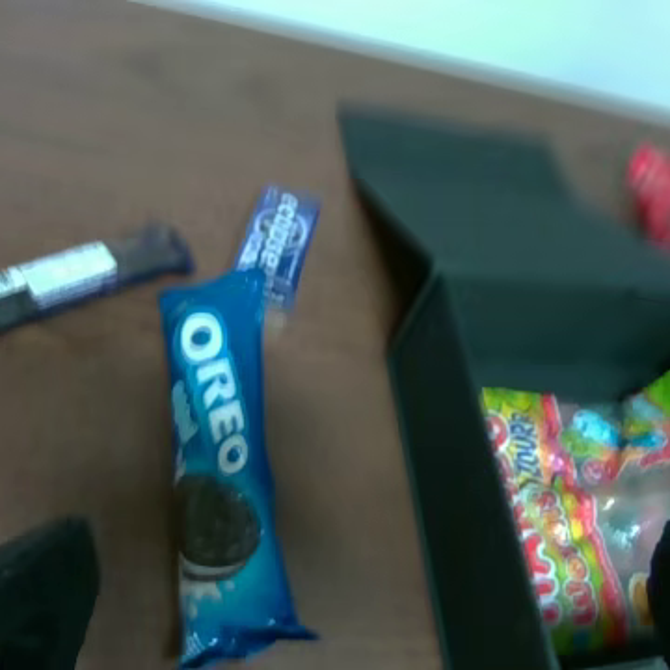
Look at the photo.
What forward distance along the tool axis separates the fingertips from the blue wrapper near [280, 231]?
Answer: Approx. 27.6 centimetres.
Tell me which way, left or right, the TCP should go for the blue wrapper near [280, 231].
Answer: Left.
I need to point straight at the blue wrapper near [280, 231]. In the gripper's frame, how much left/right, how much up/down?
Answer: 5.3 centimetres left, 3.0 centimetres down.
